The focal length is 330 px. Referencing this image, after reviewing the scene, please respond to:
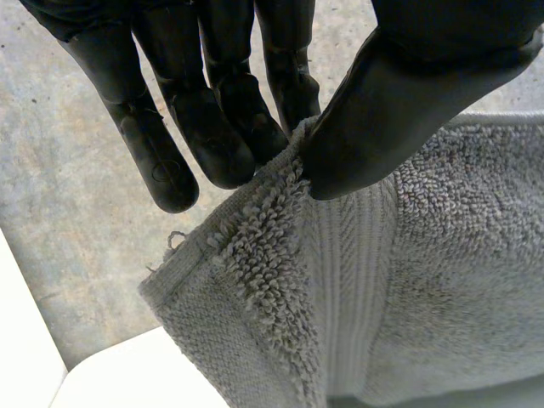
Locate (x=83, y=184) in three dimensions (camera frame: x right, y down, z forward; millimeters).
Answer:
(-344, -40, 603)

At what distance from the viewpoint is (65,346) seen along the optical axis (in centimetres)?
61.9

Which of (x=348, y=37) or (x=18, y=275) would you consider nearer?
(x=18, y=275)

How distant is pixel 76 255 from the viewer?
0.611 metres

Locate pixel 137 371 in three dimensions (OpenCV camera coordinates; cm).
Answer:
(-22.1, 27.0, 54.0)

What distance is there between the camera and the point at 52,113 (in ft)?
1.890

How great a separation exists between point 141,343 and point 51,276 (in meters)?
0.205

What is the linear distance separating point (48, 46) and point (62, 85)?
0.066 meters

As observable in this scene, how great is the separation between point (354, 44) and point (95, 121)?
0.552 metres

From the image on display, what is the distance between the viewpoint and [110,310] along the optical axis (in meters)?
0.638

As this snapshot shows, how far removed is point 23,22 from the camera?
550 mm

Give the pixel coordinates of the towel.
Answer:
(357, 289)

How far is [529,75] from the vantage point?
0.883 metres

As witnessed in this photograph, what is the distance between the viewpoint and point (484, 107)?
0.852 metres

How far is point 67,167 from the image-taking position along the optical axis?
23.31 inches

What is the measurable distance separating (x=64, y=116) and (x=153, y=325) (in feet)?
1.392
